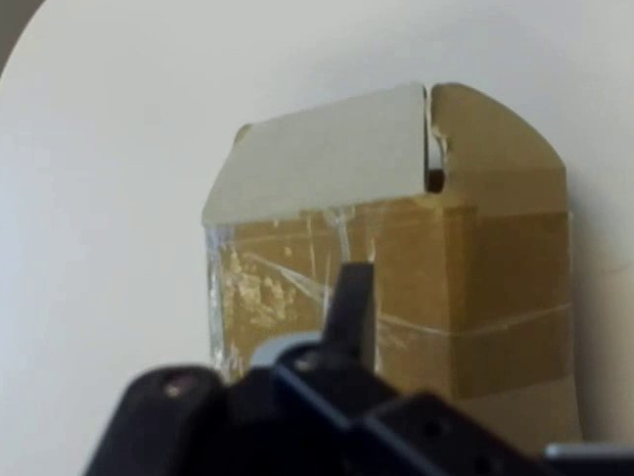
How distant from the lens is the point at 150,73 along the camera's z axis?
0.389 metres

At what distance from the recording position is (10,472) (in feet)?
1.551

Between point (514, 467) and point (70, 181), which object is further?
point (70, 181)

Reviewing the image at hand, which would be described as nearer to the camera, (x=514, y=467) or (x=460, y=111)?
(x=514, y=467)

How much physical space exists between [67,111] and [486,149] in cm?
29.9

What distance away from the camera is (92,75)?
0.420m

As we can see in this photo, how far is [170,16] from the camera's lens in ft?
1.239

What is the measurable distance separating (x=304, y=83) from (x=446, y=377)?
16.7 centimetres

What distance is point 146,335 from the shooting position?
1.283 ft

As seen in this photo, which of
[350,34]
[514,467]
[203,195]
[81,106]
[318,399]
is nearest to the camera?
[514,467]

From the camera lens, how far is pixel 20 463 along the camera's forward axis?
1.526 ft

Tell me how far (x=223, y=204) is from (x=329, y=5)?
0.103 m

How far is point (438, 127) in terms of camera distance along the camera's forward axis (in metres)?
0.210

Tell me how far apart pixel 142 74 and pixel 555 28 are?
22.9cm

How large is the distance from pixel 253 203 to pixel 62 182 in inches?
8.50

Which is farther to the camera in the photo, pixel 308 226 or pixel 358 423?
pixel 308 226

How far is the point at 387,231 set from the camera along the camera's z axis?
21.5 cm

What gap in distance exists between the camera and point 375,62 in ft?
0.974

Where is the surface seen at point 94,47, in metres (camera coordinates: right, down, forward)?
(-0.121, -0.106, 0.419)

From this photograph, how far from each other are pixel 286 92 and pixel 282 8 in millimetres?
39

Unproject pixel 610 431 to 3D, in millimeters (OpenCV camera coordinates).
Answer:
(99, 66, 235)

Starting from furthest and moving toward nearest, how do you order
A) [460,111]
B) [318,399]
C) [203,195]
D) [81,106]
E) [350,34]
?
[81,106] → [203,195] → [350,34] → [460,111] → [318,399]

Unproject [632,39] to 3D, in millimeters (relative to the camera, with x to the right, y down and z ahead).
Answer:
(106, -67, 228)
